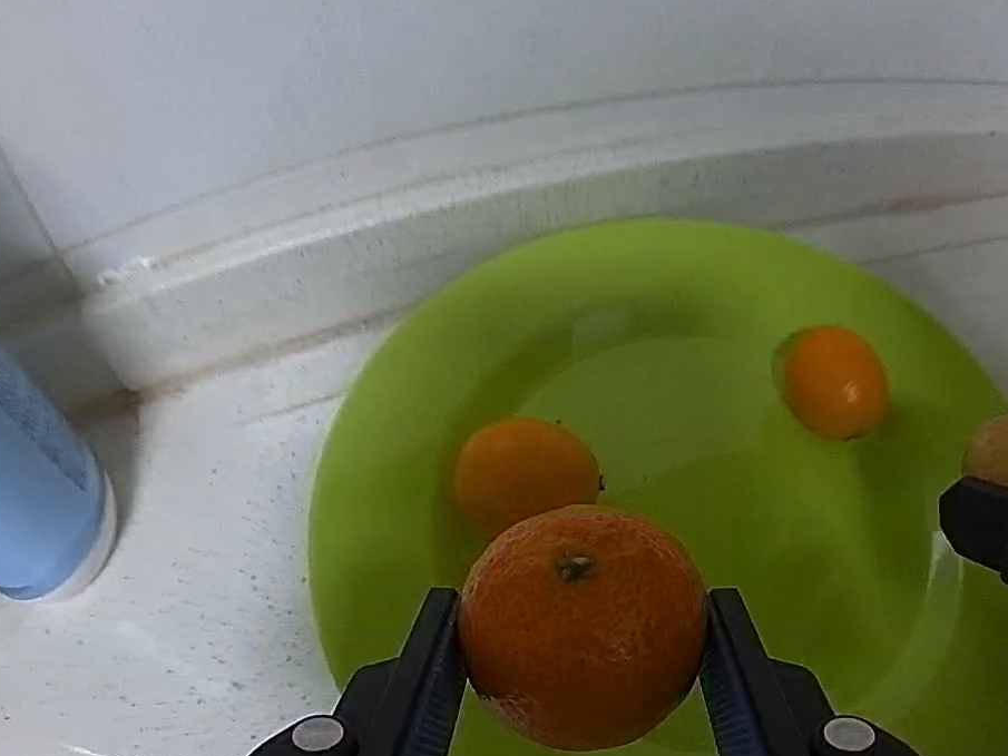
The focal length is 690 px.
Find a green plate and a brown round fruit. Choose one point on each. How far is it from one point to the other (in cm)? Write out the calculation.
Green plate: at (642, 332), depth ≈ 22.8 cm
Brown round fruit: at (579, 608), depth ≈ 9.3 cm
Difference in the image plane ≈ 6.2 cm
Depth difference = 22.8 − 9.3 = 13.5 cm
Total distance = √(difference in the image plane² + depth difference²) = √(6.2² + 13.5²) = 14.9 cm
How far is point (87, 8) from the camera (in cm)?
12.0
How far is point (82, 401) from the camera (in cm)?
20.9
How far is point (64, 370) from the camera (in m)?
0.196
